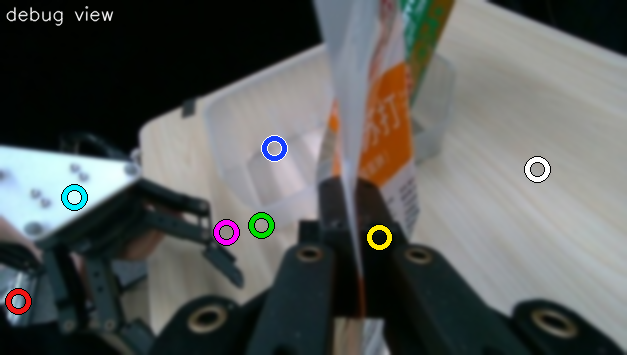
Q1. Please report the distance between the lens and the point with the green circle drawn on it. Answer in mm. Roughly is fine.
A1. 349 millimeters.

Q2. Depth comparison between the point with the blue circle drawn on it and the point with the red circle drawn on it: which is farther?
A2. The point with the red circle drawn on it.

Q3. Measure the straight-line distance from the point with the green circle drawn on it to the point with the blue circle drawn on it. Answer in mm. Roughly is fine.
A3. 113 millimeters.

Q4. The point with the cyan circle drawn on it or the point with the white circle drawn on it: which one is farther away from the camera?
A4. The point with the white circle drawn on it.

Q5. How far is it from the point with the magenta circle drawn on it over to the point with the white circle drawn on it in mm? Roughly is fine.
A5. 325 millimeters.

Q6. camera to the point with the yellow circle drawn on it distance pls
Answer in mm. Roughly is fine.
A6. 76 millimeters.

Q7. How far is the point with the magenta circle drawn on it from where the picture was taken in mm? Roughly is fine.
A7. 352 millimeters.

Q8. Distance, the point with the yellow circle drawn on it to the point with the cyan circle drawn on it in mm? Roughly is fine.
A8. 181 millimeters.

